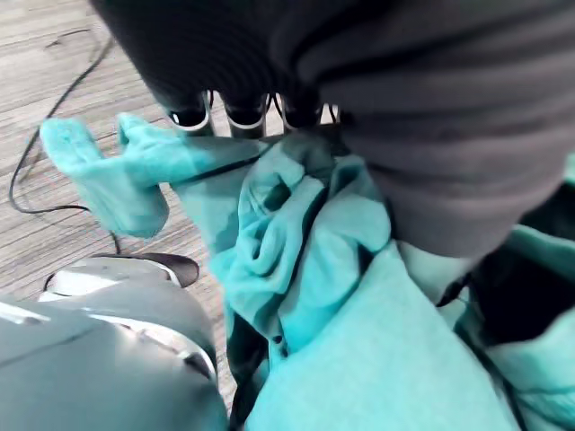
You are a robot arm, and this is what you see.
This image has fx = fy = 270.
estimated depth of the surface at (193, 154):
107 mm
estimated depth of the surface at (384, 146):
63 mm
estimated depth of the surface at (358, 161):
76 mm
estimated depth of the surface at (89, 247):
534 mm
estimated depth of the surface at (460, 400):
65 mm
